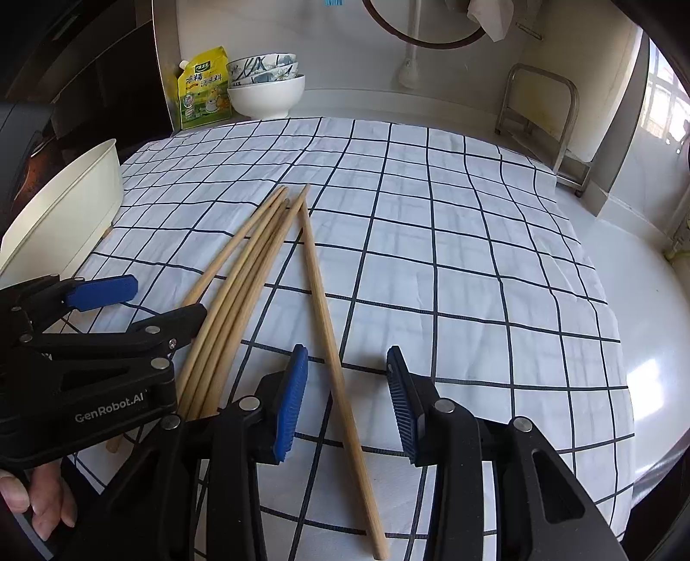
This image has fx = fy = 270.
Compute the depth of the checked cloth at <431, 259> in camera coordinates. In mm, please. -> Estimated at 169 mm.
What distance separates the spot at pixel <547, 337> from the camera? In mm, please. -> It's roughly 132 mm from the lens.
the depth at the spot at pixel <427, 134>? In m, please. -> The spot at pixel <427, 134> sits about 0.271 m away.
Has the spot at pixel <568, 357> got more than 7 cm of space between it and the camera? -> Yep.
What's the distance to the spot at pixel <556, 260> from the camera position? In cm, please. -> 17.3 cm.
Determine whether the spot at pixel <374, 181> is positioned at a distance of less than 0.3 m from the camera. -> Yep.
